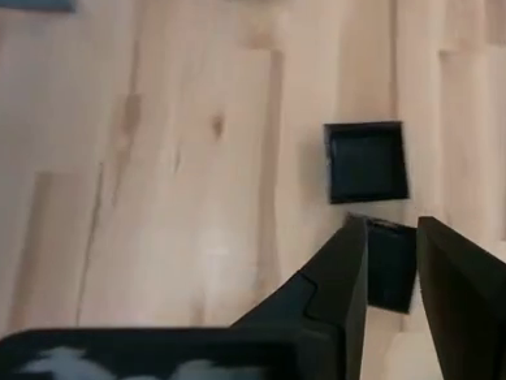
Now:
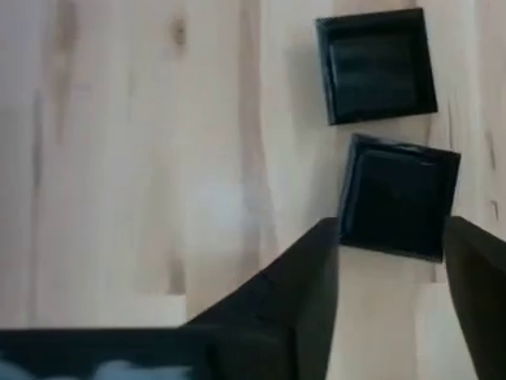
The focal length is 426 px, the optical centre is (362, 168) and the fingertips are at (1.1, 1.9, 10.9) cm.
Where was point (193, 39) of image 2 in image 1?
[227, 131]
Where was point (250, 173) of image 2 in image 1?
[263, 237]
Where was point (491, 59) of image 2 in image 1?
[450, 161]
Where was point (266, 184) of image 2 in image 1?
[274, 247]
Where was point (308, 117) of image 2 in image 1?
[311, 197]
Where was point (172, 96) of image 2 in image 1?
[207, 174]
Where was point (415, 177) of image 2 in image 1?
[393, 246]
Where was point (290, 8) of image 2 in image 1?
[304, 114]
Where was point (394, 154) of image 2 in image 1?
[377, 228]
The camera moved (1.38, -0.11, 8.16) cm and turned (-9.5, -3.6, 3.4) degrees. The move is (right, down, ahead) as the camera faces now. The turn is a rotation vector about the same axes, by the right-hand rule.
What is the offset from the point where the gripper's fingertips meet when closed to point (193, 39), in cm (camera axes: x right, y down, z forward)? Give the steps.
Match in image 1: (227, 131)
Lens distortion: small
Corrected for the turn = (227, 131) rotated by (9.5, 3.6, -3.4) degrees = (249, 67)
Disparity in x = 249 − 193 = 56 px
Pixels from centre = 249 − 362 = -113 px
Depth = (focal length × move right − pixels from centre × move ahead) ÷ disparity = (426 × 1.38 − (-113) × 8.16) ÷ 56 = (587.88 − (-922.08)) ÷ 56 = 1509.96 ÷ 56 = 27.0 cm
Right of the camera = (x − centre x) × depth ÷ focal length = (193 − 362) × 27.0 ÷ 426 = -10.7 cm
Down from the camera = (y − centre y) × depth ÷ focal length = (39 − 168) × 27.0 ÷ 426 = -8.2 cm
Offset = (right, down, depth) − fingertips = (-10.7, -8.2, 27.0) − (1.1, 1.9, 10.9) = (-11.8, -10.1, 16.1) cm
Would the fingertips close on that exact spot? no
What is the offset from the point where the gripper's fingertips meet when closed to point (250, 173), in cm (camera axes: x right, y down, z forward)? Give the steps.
Match in image 1: (263, 237)
Lens distortion: small
Corrected for the turn = (263, 237) rotated by (9.5, 3.6, -3.4) degrees = (294, 170)
Disparity in x = 294 − 250 = 44 px
Pixels from centre = 294 − 362 = -68 px
Depth = (focal length × move right − pixels from centre × move ahead) ÷ disparity = (426 × 1.38 − (-68) × 8.16) ÷ 44 = (587.88 − (-554.88)) ÷ 44 = 1142.76 ÷ 44 = 26.0 cm
Right of the camera = (x − centre x) × depth ÷ focal length = (250 − 362) × 26.0 ÷ 426 = -6.8 cm
Down from the camera = (y − centre y) × depth ÷ focal length = (173 − 168) × 26.0 ÷ 426 = 0.3 cm
Offset = (right, down, depth) − fingertips = (-6.8, 0.3, 26.0) − (1.1, 1.9, 10.9) = (-7.9, -1.6, 15.1) cm
Would the fingertips close on that exact spot? no
